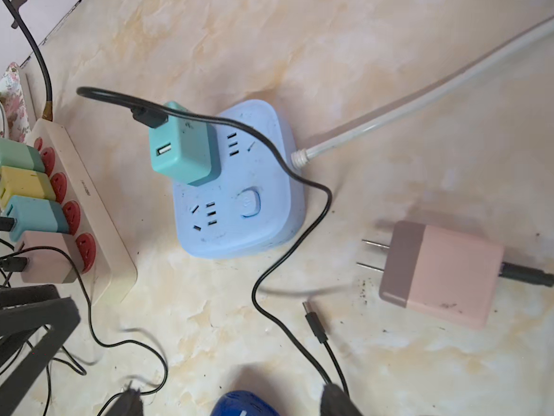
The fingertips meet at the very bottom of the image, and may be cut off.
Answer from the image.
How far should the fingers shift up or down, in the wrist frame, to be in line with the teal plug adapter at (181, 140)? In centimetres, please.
4.4 cm up
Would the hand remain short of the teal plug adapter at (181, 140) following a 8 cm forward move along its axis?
yes
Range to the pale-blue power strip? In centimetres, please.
21.6 cm
